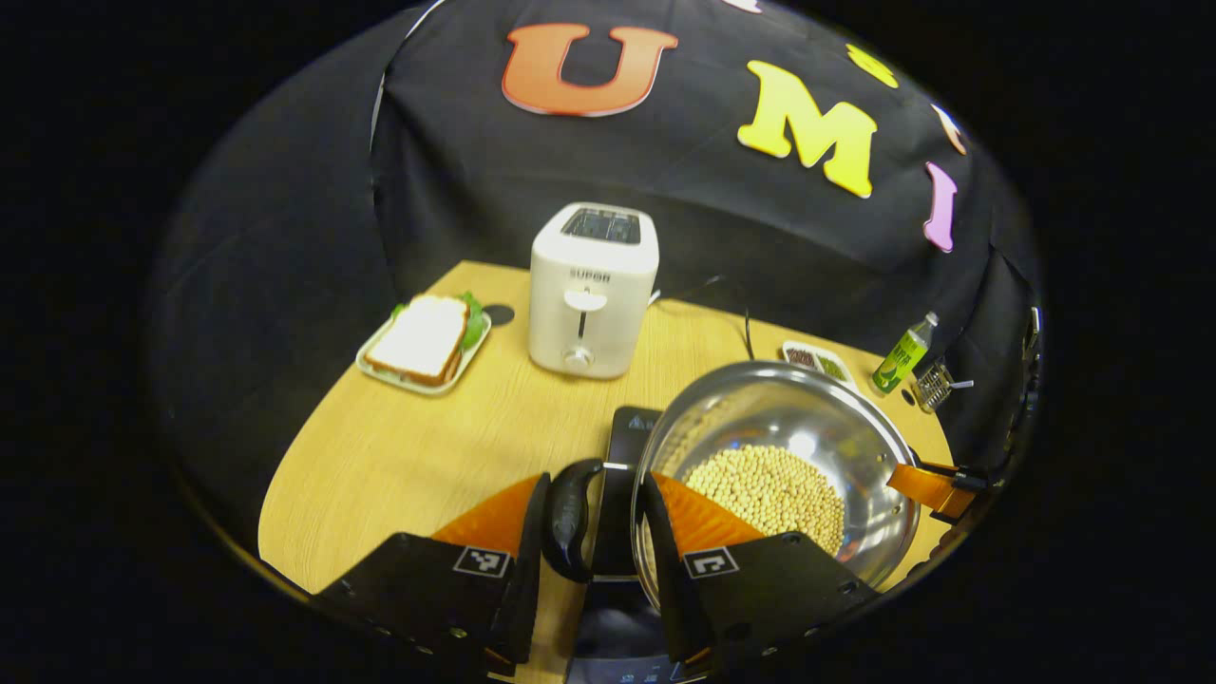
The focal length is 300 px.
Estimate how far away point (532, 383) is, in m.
0.298
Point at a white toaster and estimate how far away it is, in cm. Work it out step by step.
Pixel: (597, 243)
Endpoints: (531, 281), (648, 298)
Size in pixels = sqrt((648 - 531)^2 + (298 - 281)^2) = 118 px
True size ≈ 10.4 cm
Distance from the camera = focal length * true size / size in pixels = 300 * 10.4 / 118 = 26.4 cm
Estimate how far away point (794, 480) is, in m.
0.195
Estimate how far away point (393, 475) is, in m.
0.183
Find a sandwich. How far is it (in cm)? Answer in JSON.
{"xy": [415, 352], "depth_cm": 25.0}
